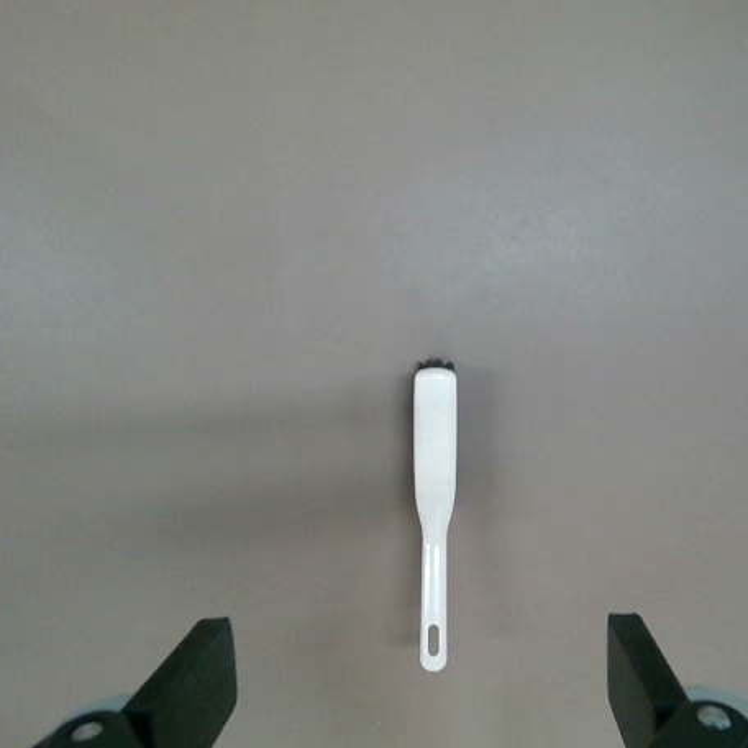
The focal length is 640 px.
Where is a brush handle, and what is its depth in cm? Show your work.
Location: (435, 550)
Opposite edges: (433, 540), (433, 670)
Size in pixels = 670 − 540 = 130 px
True size ≈ 11.6 cm
Depth = focal length × true size ÷ size in pixels = 640 × 11.6 ÷ 130 = 57.1 cm
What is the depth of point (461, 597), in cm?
66.2
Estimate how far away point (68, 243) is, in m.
0.596
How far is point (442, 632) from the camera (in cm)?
58.1
